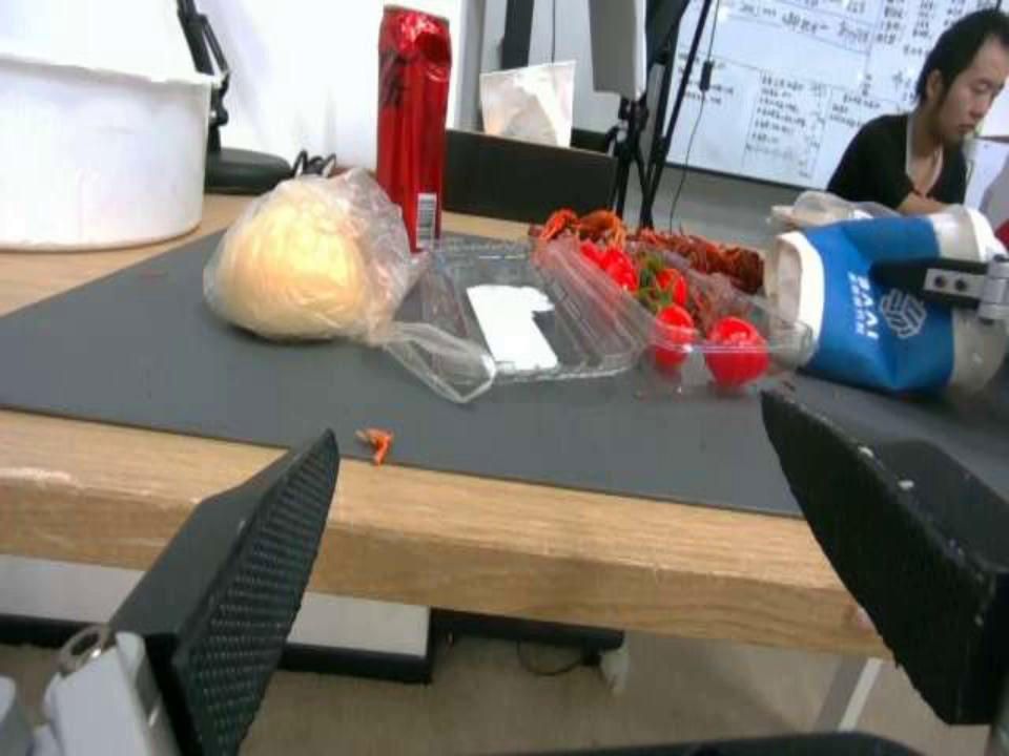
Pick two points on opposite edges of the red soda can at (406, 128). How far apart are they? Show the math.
Real size ≈ 5.2 cm
Edge pixels: (377, 128), (443, 129)
Size in pixels = √((443 - 377)² + (129 - 128)²) = 66 px
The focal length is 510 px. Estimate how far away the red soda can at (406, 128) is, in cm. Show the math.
Depth = focal length · real size / size in pixels = 510 · 5.2 / 66 = 40.2 cm
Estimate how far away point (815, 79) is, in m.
2.313
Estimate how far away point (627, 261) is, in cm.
39.6
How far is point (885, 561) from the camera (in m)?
0.080
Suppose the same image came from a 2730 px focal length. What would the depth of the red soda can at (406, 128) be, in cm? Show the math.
Depth = focal length · real size / size in pixels = 2730 · 5.2 / 66 = 215.1 cm
